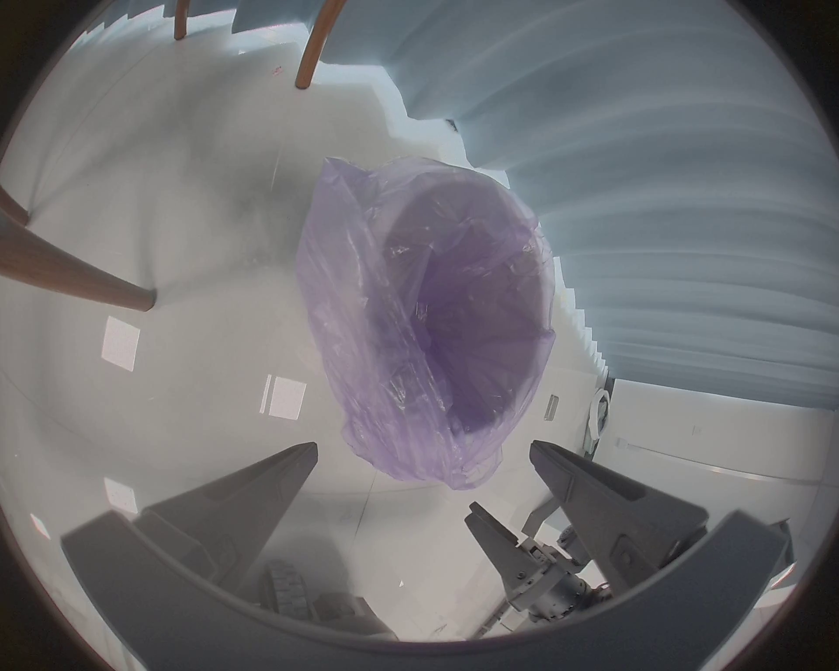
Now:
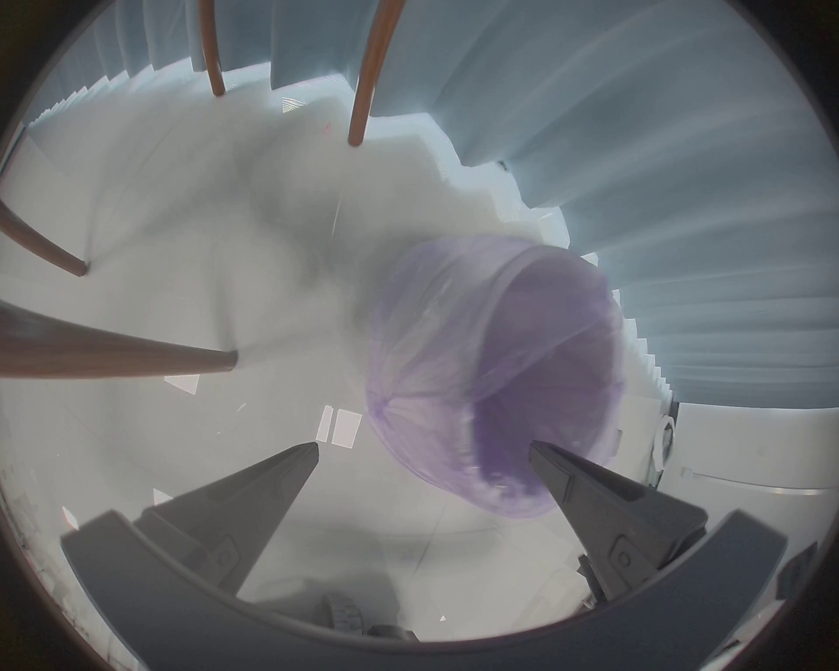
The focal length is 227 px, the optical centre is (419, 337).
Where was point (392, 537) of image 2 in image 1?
[328, 496]
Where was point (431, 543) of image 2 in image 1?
[371, 502]
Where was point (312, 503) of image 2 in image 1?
[240, 458]
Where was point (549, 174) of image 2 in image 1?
[496, 135]
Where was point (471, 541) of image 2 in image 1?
[412, 500]
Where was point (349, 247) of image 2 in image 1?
[283, 185]
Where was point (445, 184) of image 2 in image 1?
[391, 134]
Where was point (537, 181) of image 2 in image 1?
[484, 141]
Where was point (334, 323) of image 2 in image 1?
[260, 262]
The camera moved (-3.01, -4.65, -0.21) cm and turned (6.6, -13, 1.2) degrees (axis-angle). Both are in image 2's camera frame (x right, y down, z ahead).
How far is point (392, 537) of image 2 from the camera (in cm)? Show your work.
Same point in image 1: (328, 496)
Lens distortion: too large to triangulate
Estimated depth ≈ 34.4 cm
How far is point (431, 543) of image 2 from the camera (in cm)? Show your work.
Same point in image 1: (371, 502)
Lens distortion: too large to triangulate
Estimated depth ≈ 37.8 cm
